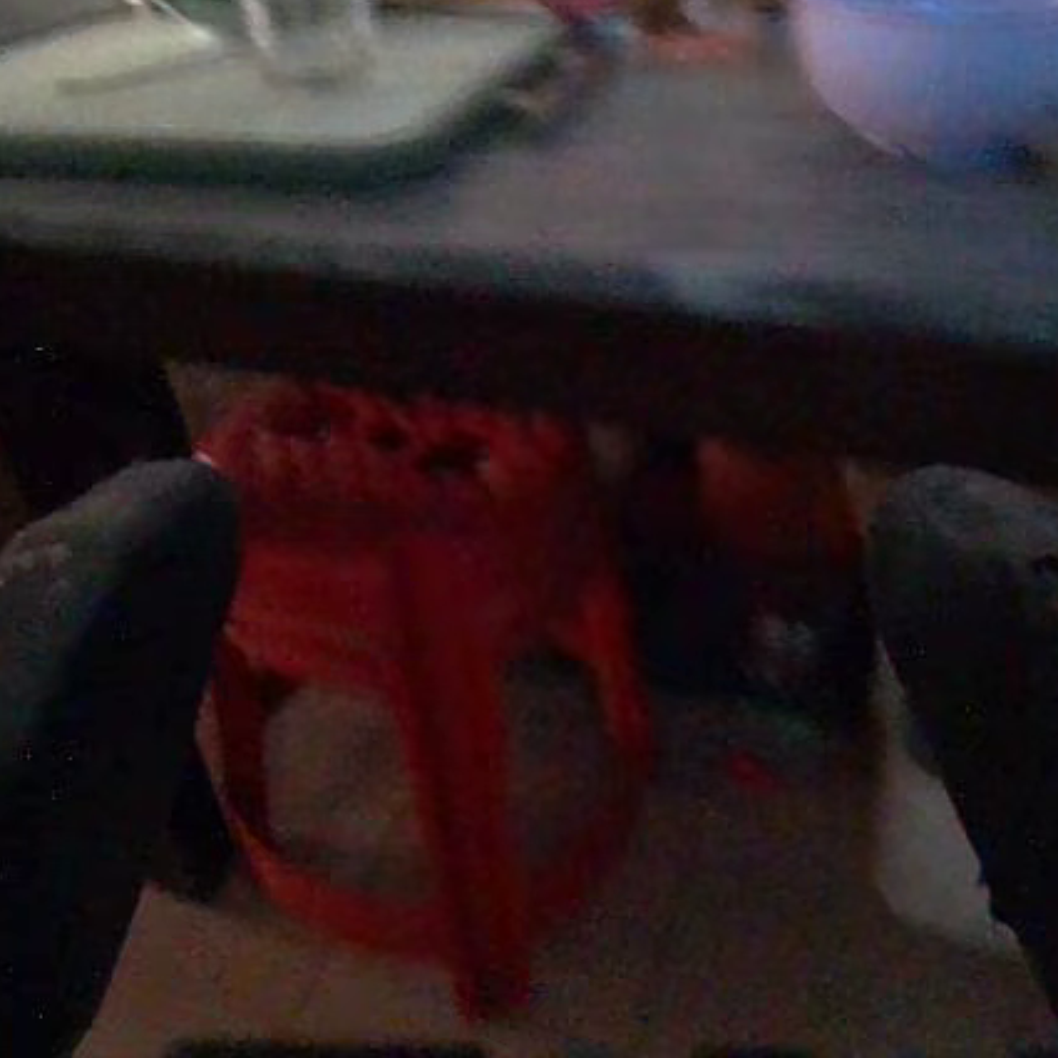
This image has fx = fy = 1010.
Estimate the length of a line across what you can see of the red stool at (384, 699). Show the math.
Physical span ≈ 34.0 cm
Edges: (217, 711), (636, 682)
Span in the image = √((636 − 217)² + (711 − 682)²) = 420 px
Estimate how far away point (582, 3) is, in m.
0.608
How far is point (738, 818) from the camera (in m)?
0.944
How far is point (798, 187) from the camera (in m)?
0.387
